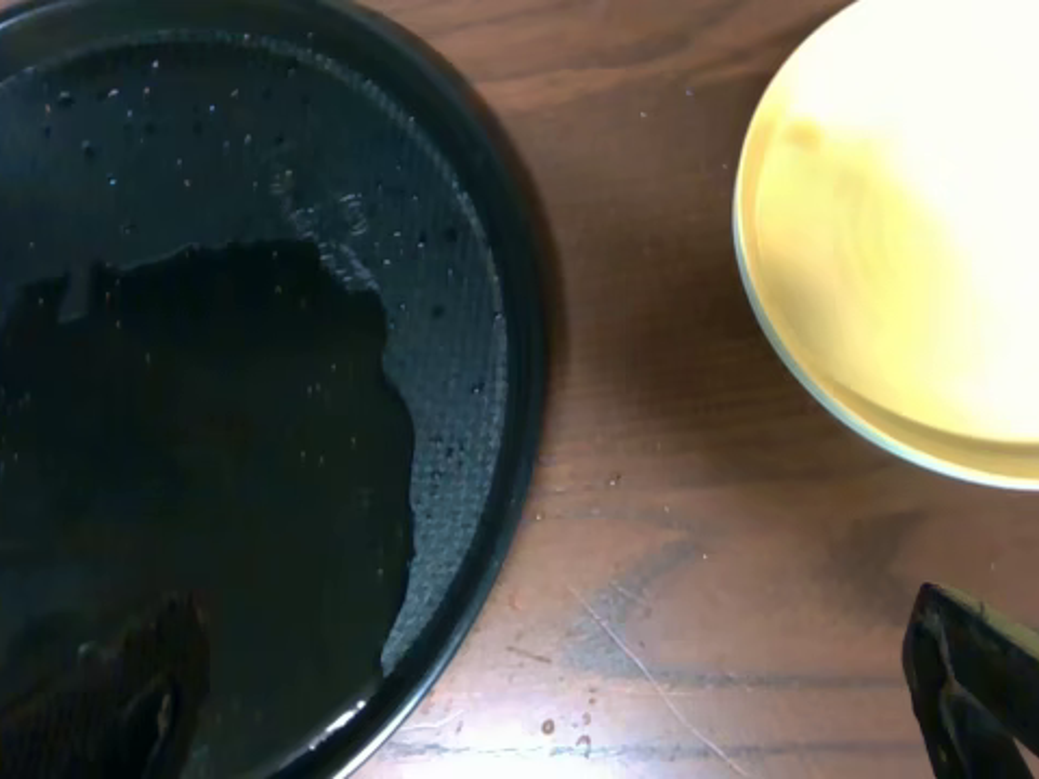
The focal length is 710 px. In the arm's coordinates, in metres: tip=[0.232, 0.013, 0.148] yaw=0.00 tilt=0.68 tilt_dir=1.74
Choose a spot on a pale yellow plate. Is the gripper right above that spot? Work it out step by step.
Pale yellow plate: at (1009, 217)
Spot straight below the gripper: (611, 590)
Offset right in the image ≈ 0.149 m
Offset up in the image ≈ 0.133 m
Image right, in the arm's axes = (cos(yaw), sin(yaw)) = (cos(0.00), sin(0.00)) = (1.000, 0.000)
Image up, in the arm's axes = (-sin(yaw), cos(yaw)) = (0.000, 1.000)
Move = offset right × image right + offset up × image up = 0.149 × (1.000, 0.000) + 0.133 × (0.000, 1.000) = (0.149, 0.133) m
New position = tip + move = (0.232, 0.013) + (0.149, 0.133) = (0.381, 0.146) m
Distance to move = √(0.149² + 0.133²) = 0.200 m
Lined up (within 0.02 m)? 0.200 ≥ 0.02, so no
